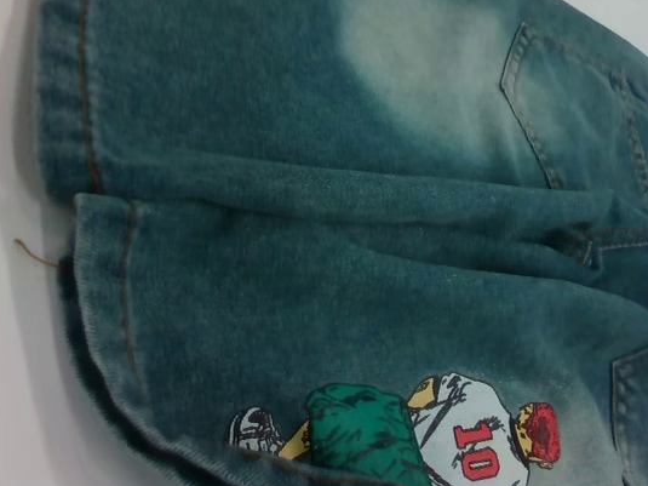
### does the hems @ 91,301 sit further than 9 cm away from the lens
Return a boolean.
true

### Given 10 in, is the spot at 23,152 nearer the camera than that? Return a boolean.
true

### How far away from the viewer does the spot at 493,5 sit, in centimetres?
About 40.2 cm from the camera.

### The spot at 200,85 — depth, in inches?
9.8 in.

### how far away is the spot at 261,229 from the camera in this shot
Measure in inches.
It's 9.2 in away.

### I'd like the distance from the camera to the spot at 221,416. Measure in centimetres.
The camera is 20.8 cm from the spot at 221,416.

